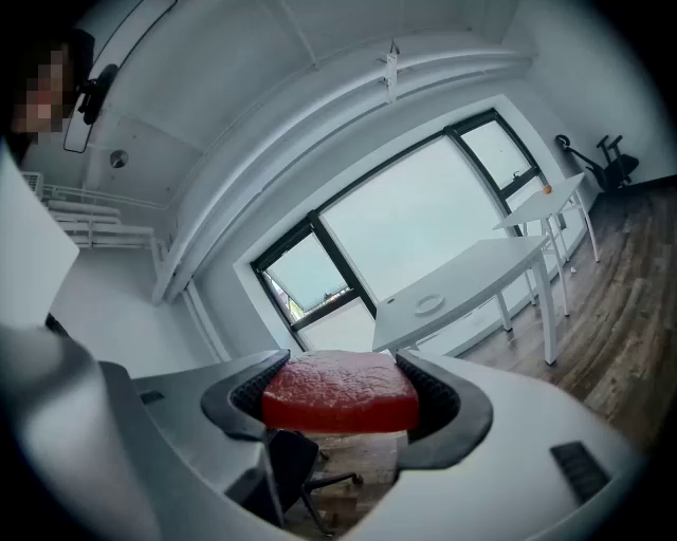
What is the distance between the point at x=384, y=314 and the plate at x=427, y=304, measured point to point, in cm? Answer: 28.1 centimeters
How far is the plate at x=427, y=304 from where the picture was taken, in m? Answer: 0.668 meters
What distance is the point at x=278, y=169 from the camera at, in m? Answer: 1.031 meters
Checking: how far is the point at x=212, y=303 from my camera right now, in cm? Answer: 162.5 centimeters
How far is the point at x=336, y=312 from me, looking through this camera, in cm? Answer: 162.1 centimeters
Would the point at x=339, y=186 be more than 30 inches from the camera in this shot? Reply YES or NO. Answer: YES
